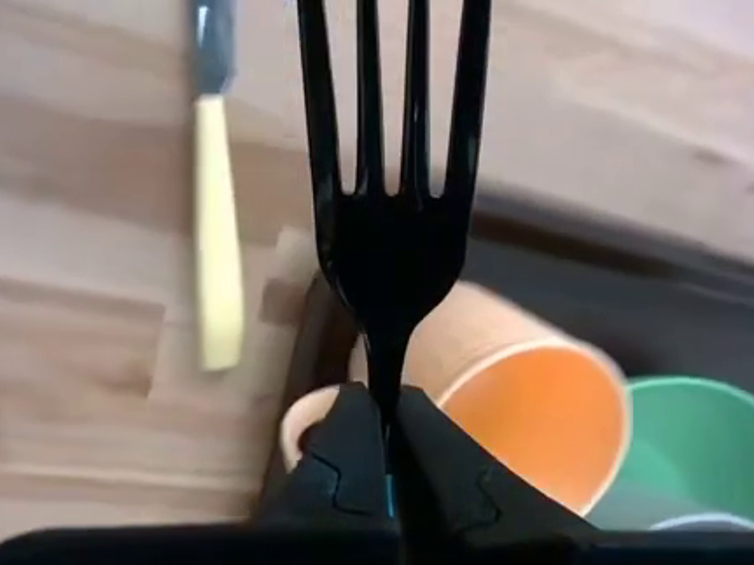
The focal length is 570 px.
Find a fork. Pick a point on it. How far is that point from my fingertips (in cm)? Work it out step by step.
Where the fingertips would meet: pixel (395, 418), depth ≈ 11.0 cm
Fork: pixel (392, 237), depth ≈ 9.4 cm
Forward = object depth - fingertip depth = 9.4 - 11.0 = -1.6 cm
Right of the fingertips ≈ -0.2 cm
Down from the fingertips ≈ -3.3 cm
Straight-line distance = √(forward² + right² + down²) = √((-1.6)² + (-0.2)² + (-3.3)²) = 3.7 cm
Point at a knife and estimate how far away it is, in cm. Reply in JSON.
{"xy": [217, 223], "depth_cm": 22.5}
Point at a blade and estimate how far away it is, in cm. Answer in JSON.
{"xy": [221, 74], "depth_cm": 21.5}
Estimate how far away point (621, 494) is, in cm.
29.7
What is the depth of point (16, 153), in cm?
20.8
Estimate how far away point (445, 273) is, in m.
0.097
